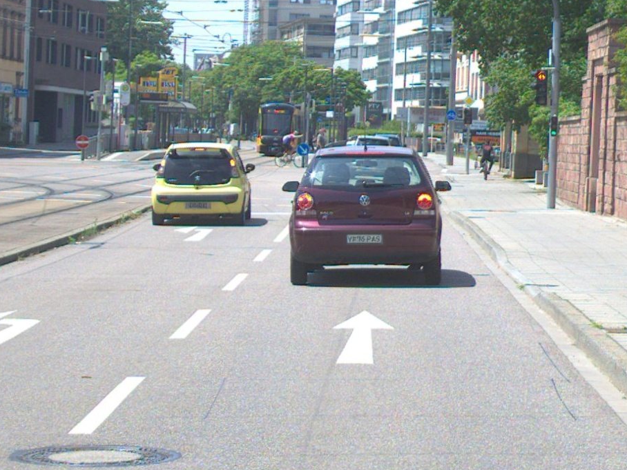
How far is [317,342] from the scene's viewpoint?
57.2ft

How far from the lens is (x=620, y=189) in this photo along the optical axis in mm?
46526

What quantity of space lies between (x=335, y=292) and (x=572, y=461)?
1243 centimetres

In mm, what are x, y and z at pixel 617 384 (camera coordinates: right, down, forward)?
(1884, 918, 14614)

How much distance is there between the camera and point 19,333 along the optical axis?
711 inches

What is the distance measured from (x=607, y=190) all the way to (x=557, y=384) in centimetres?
3601

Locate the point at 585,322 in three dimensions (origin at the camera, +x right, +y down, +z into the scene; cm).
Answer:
(215, 69, 1863)

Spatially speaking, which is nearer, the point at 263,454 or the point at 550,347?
the point at 263,454

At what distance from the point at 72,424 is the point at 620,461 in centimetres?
300

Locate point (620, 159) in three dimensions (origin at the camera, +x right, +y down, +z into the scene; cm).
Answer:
(610, -149, 4682)

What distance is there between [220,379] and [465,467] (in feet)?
14.0

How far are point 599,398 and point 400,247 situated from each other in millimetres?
10686

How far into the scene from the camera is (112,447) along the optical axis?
1161cm

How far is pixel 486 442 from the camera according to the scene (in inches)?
458

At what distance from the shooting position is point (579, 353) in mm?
16724

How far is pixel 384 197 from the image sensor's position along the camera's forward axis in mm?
24184

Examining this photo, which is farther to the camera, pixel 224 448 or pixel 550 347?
pixel 550 347

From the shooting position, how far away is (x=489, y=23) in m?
66.5

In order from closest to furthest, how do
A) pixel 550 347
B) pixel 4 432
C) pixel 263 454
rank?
1. pixel 263 454
2. pixel 4 432
3. pixel 550 347

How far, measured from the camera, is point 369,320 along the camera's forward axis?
19549 mm

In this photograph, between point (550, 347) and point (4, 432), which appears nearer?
point (4, 432)

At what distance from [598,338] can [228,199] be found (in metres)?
24.1

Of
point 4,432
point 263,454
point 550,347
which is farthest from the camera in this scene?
point 550,347
